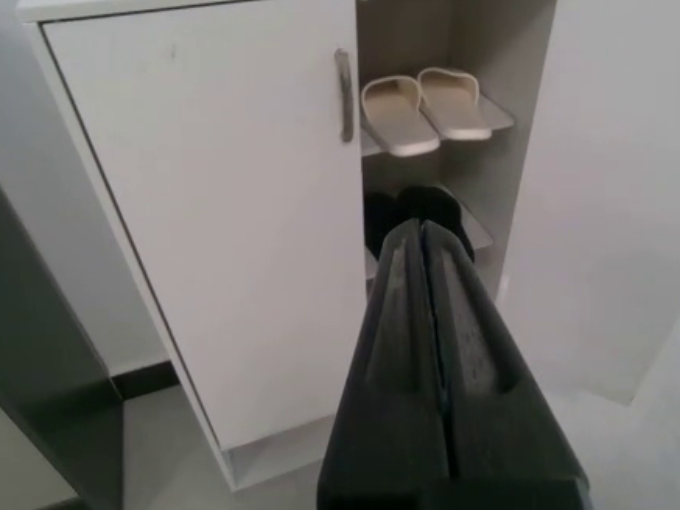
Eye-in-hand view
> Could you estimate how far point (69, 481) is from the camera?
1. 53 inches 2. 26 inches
2
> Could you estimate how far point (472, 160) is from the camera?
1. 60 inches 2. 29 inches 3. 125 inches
2
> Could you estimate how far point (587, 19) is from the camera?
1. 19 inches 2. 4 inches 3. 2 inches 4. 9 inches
1
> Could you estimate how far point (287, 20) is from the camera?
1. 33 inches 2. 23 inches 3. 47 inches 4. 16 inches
4
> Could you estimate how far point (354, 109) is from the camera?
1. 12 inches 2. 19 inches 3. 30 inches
2
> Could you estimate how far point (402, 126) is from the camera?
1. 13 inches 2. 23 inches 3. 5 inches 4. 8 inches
2
